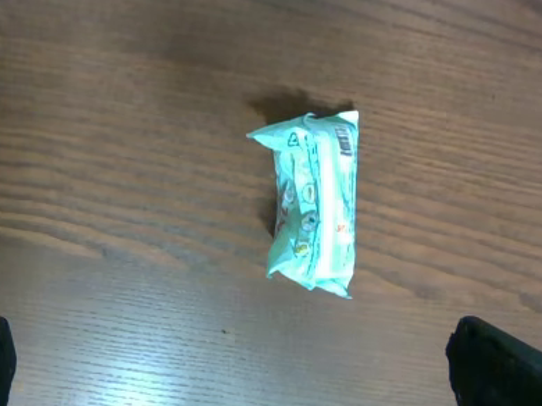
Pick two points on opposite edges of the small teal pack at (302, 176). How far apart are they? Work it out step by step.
True size ≈ 10.5 cm
Opposite edges: (302, 117), (302, 284)
Size in pixels = 284 − 117 = 167 px
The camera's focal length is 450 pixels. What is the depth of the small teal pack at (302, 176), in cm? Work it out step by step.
Depth = focal length × true size / size in pixels = 450 × 10.5 / 167 = 28.3 cm
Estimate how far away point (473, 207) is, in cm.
32.8
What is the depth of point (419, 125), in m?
0.33
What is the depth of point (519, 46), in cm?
33.8
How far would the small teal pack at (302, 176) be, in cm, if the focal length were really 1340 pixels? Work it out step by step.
Depth = focal length × true size / size in pixels = 1340 × 10.5 / 167 = 84.3 cm
